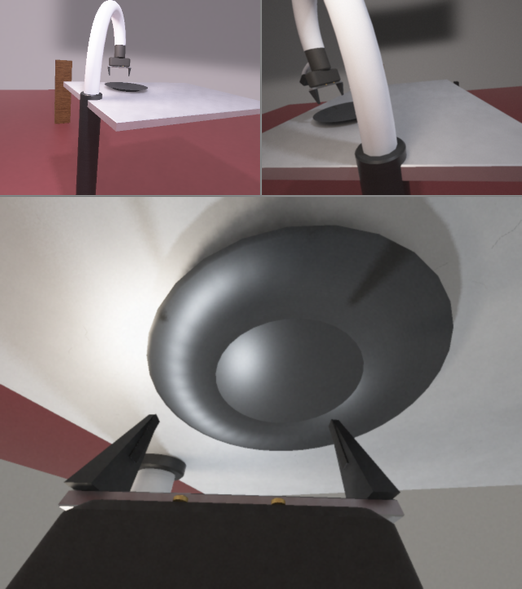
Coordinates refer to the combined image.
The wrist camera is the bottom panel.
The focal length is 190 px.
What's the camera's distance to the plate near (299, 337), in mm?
139 mm
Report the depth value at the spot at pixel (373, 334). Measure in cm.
13.2 cm
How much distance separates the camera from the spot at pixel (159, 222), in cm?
9.4 cm
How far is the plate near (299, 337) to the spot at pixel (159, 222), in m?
0.102 m
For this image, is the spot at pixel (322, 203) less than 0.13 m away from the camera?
yes
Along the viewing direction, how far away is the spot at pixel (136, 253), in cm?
10.4 cm
